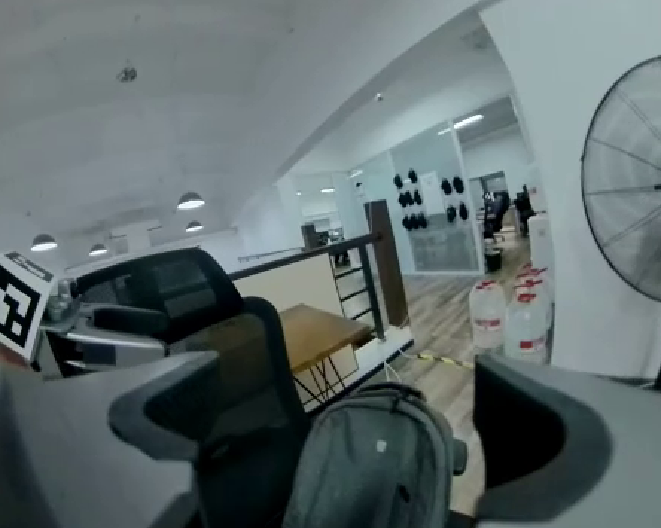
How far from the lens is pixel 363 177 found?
170.36 inches

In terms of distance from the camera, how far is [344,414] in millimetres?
447

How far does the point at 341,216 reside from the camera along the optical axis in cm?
471.9

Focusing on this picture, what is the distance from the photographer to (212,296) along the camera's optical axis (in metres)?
0.439

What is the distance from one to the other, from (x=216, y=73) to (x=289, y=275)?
314.3 cm

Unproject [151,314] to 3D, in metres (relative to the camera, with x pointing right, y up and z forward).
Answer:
(-0.237, -0.070, 0.255)

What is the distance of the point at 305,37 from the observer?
1.645 metres

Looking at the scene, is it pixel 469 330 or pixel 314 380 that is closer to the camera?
pixel 314 380

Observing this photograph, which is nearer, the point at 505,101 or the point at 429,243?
the point at 505,101

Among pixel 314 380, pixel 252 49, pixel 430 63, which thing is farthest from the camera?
pixel 430 63

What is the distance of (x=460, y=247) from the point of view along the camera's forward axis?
125.23 inches

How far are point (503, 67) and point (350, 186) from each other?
3.551 metres

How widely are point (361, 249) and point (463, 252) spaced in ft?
7.616

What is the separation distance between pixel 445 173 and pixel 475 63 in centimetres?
164.2

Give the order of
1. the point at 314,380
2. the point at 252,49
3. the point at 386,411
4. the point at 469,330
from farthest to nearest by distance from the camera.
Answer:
the point at 252,49, the point at 469,330, the point at 314,380, the point at 386,411

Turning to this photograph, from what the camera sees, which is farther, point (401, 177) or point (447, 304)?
point (401, 177)

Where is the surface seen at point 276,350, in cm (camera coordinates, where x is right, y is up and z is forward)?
(-13.3, -21.1, 53.1)

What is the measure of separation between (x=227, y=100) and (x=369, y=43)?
2.828 m

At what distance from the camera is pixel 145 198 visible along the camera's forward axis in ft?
17.211

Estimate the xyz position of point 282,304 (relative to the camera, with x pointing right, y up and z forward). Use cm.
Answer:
(-28.2, -23.6, 130.1)

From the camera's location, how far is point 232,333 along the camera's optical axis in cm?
47.5

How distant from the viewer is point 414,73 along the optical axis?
8.616ft

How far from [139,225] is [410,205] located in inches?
277.79
